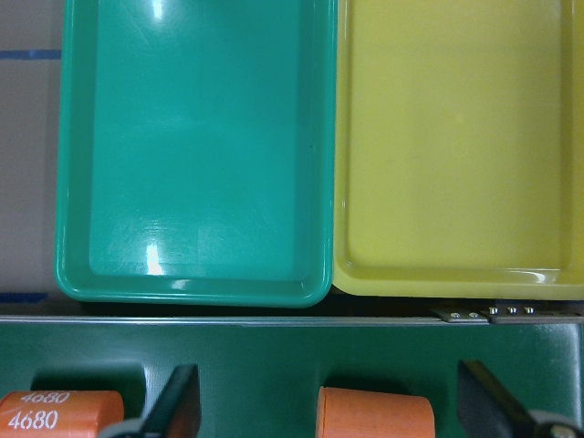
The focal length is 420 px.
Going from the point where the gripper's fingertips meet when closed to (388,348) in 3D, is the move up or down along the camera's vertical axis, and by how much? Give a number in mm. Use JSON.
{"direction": "down", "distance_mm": 44}

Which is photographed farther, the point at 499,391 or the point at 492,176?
the point at 492,176

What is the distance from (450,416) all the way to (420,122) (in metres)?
0.256

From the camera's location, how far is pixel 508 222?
39.9 cm

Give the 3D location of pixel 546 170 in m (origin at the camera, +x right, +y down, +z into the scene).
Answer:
(0.237, -0.046, 0.398)

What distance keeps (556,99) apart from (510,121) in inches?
1.89

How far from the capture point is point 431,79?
0.402 metres

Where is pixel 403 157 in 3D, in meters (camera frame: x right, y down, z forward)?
(0.104, -0.058, 0.402)

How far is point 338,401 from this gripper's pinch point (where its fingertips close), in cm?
17.1

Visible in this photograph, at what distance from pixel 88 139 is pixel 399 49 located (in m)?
0.307

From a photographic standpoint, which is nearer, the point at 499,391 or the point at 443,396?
the point at 499,391

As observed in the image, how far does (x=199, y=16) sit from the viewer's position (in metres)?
0.406

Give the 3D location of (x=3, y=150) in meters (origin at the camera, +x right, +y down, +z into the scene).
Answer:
(-0.283, -0.067, 0.411)

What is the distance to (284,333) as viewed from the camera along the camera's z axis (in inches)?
13.23

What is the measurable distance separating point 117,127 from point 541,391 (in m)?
0.433

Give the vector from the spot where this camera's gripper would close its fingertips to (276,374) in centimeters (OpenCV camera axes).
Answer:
(-2.6, 6.6, 17.6)

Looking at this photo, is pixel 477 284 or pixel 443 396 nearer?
pixel 443 396

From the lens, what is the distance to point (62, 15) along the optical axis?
0.412 meters

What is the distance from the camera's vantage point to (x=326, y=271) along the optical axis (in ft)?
1.212

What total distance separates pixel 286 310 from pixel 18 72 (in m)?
0.347

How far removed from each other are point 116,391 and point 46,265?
0.156 m

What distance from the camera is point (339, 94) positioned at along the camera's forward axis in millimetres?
383

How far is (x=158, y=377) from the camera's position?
0.338 m

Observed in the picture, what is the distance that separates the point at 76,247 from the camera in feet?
1.293

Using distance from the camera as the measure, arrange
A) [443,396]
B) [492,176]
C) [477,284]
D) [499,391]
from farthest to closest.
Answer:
[492,176], [477,284], [443,396], [499,391]

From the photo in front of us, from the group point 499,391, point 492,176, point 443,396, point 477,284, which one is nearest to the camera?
point 499,391

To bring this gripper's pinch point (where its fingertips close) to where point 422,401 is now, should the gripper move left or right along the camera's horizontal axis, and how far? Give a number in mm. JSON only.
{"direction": "right", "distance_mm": 85}
